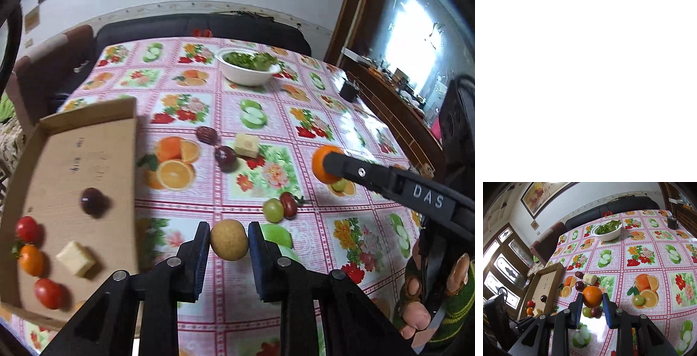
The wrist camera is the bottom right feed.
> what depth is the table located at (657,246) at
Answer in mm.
204mm
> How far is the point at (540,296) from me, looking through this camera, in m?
0.31m
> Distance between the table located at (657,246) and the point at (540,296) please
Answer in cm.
51cm
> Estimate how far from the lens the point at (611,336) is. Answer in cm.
13cm
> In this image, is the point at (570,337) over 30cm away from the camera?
no
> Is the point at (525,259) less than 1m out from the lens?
no
